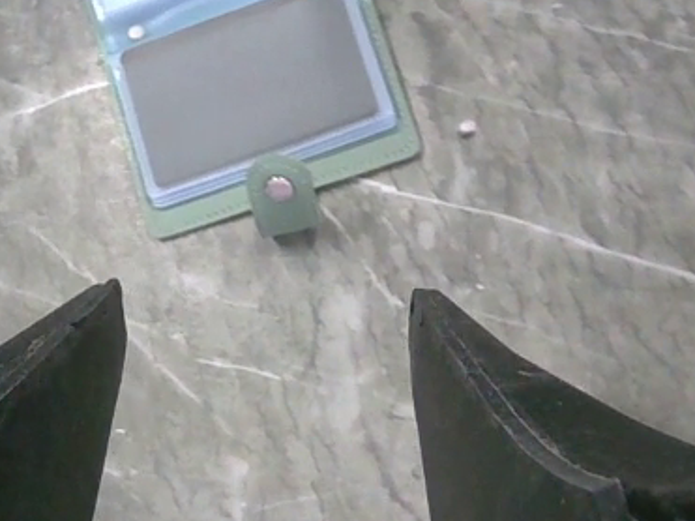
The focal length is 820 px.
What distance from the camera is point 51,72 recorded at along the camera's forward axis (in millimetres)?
309

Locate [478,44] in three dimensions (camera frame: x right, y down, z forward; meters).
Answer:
(0.047, -0.078, 0.292)

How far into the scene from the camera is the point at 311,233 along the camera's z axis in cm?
29.5

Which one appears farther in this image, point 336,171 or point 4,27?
point 4,27

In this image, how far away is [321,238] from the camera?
0.294 metres

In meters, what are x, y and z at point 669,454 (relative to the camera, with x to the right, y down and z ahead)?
(0.030, 0.018, 0.079)

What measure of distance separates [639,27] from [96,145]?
203mm

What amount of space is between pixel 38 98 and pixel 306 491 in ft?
0.594

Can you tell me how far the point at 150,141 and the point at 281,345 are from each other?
0.290 ft

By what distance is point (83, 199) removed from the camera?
1.001 feet

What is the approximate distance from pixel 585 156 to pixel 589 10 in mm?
52

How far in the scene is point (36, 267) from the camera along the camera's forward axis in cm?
30.6

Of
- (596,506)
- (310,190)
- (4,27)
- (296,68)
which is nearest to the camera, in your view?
(596,506)

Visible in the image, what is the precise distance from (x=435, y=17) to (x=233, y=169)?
3.62 inches

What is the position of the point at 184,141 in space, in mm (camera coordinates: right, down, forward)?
(-60, -43, 291)

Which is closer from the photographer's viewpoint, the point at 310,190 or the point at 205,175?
the point at 310,190

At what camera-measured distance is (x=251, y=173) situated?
0.260m

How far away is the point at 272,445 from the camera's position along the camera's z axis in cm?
29.2

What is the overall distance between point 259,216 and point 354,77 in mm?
61

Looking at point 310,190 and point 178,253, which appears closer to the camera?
point 310,190

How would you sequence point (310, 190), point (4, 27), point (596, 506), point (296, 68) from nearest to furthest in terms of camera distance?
point (596, 506), point (310, 190), point (296, 68), point (4, 27)

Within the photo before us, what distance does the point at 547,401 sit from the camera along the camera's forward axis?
0.310ft

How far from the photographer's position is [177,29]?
293 millimetres
